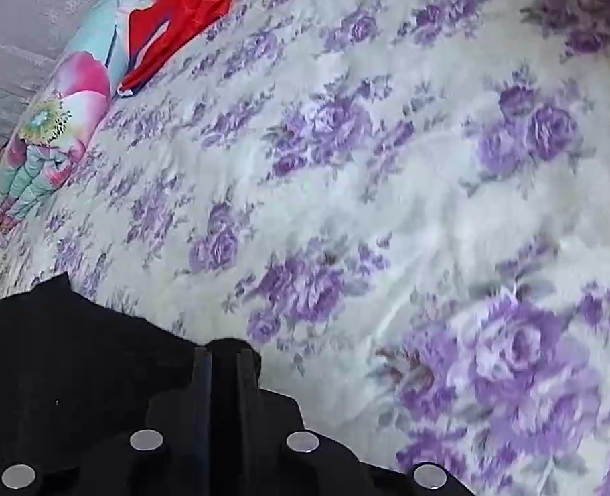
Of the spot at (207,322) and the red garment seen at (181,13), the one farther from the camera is the red garment seen at (181,13).
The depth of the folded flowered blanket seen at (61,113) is 52 cm.
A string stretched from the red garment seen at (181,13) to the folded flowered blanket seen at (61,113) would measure 23 cm.
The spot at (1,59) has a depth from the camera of 77 cm.
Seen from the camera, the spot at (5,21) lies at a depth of 69 cm.
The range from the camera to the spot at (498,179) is 14 cm.
